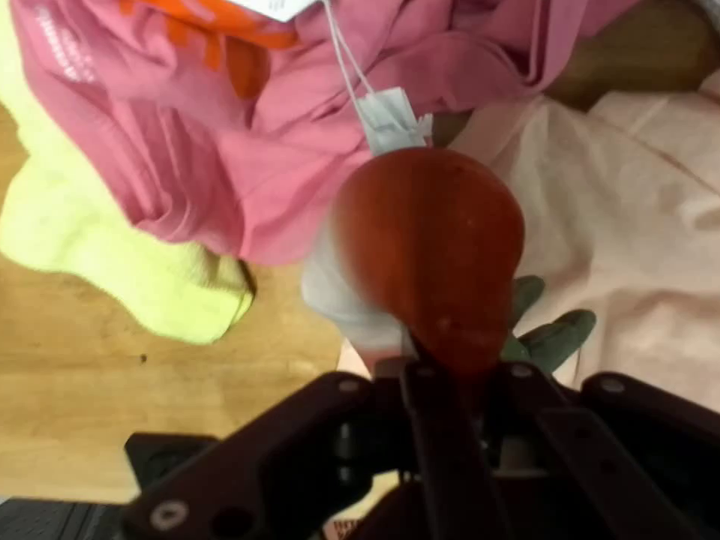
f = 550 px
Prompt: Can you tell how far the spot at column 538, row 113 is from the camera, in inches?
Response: About 9.2 inches.

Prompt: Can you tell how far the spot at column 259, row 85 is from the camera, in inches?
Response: About 9.0 inches.

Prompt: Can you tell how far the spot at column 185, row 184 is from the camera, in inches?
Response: About 9.9 inches.

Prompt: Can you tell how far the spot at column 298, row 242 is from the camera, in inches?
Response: About 11.8 inches.

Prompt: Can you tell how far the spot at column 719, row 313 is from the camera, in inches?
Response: About 10.2 inches.

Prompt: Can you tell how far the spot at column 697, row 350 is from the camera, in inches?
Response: About 10.6 inches.

